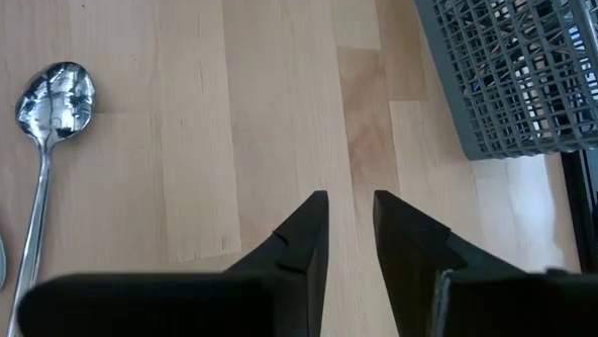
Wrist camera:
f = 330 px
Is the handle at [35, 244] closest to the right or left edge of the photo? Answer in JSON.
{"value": "left"}
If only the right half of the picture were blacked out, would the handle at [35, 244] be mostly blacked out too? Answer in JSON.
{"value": "no"}
